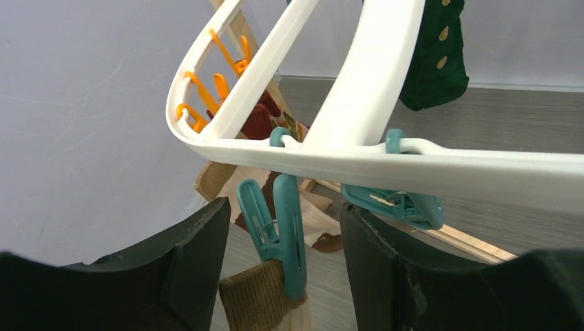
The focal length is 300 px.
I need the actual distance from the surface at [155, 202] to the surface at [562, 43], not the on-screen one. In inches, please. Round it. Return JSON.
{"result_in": 32}

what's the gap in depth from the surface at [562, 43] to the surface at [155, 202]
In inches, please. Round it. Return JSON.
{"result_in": 6}

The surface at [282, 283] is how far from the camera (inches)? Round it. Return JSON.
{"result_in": 5}

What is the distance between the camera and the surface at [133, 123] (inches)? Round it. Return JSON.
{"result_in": 23}

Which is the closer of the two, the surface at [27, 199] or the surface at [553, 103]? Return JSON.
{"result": "surface at [27, 199]"}

